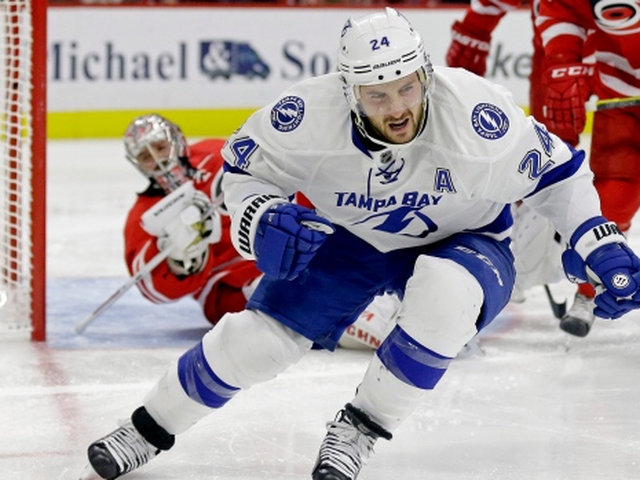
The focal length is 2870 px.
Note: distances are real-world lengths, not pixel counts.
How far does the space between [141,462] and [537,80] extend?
3756 mm

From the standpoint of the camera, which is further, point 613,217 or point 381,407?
point 613,217

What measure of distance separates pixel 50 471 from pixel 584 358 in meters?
2.18

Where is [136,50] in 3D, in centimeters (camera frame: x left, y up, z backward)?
(97, 100, -1517)

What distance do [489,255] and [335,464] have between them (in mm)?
490

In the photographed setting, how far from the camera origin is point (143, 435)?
5295mm

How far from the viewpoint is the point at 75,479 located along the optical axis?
17.6ft

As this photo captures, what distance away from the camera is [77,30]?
48.8 ft

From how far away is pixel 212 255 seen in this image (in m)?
7.76

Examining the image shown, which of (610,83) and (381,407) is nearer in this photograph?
(381,407)

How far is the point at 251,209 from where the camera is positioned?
5.02 metres

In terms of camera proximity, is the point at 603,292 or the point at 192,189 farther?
the point at 192,189

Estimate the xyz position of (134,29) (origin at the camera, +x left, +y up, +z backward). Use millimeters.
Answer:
(972, 1102, -15002)

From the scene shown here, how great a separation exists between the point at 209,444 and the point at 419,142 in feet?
3.39

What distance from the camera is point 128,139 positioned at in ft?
24.9

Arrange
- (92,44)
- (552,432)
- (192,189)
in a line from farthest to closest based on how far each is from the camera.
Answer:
1. (92,44)
2. (192,189)
3. (552,432)

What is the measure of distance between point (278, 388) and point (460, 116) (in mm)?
1788

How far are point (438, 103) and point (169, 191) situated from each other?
2.72 m

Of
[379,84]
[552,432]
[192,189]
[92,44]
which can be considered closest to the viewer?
[379,84]

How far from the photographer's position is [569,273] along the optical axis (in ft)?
17.6

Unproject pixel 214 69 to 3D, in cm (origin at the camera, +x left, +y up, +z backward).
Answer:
(57, 92, -1544)

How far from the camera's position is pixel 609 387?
22.2 feet

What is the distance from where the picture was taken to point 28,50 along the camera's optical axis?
7405 mm
